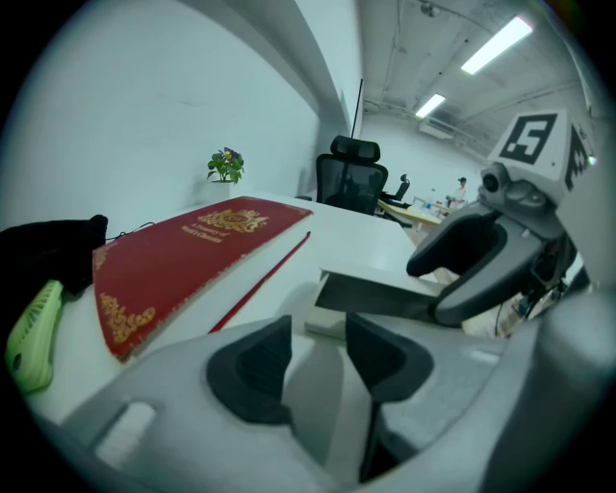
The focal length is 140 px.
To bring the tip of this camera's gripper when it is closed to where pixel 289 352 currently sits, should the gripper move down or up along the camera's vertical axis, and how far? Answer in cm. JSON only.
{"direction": "down", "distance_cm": 2.5}

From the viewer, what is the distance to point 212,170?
342mm

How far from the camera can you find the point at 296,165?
87.1 cm

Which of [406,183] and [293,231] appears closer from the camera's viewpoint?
[293,231]

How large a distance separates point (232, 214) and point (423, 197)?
15.529 ft

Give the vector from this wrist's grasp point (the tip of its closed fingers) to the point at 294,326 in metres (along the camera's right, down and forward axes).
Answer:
(-0.023, 0.015, 0.002)

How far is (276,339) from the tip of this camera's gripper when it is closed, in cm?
4.6

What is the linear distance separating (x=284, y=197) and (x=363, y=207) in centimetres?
63.7

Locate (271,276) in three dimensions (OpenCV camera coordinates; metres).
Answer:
(-0.047, 0.036, 0.163)

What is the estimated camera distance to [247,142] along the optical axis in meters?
0.45

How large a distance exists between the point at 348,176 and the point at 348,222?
0.71m

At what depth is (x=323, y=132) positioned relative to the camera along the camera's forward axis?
1.12 metres

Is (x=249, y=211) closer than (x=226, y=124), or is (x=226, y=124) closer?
(x=249, y=211)

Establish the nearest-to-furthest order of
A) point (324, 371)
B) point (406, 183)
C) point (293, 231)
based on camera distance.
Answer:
point (324, 371), point (293, 231), point (406, 183)

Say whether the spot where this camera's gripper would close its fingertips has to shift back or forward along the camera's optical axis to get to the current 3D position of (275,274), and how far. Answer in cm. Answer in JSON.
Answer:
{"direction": "forward", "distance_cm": 5.7}

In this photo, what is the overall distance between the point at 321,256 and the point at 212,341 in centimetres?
17.6

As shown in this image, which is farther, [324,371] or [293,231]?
[293,231]

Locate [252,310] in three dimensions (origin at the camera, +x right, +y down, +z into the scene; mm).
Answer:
(-54, 59, 119)

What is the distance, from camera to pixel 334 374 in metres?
0.08

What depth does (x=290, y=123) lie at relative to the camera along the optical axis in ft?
2.09

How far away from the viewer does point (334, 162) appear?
899mm

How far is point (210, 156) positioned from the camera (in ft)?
1.09

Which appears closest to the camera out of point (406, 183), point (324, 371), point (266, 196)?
point (324, 371)

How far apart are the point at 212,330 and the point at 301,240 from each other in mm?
179

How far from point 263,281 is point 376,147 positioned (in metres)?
1.08

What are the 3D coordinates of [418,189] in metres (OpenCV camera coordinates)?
(2.937, -1.571, 3.361)

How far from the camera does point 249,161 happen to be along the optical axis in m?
0.49
